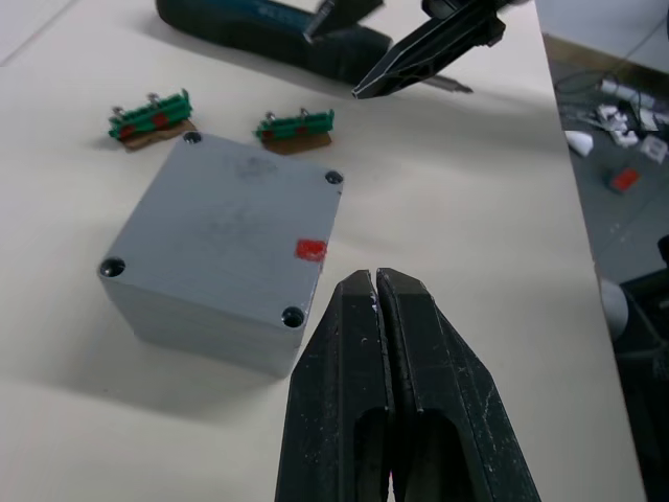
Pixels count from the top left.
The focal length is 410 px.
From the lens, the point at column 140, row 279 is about 13.5 centimeters away.
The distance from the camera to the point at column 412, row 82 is 23.4 centimeters.
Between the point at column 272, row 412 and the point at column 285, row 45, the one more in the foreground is the point at column 272, row 412.
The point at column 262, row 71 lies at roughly 28.6 centimeters from the camera.
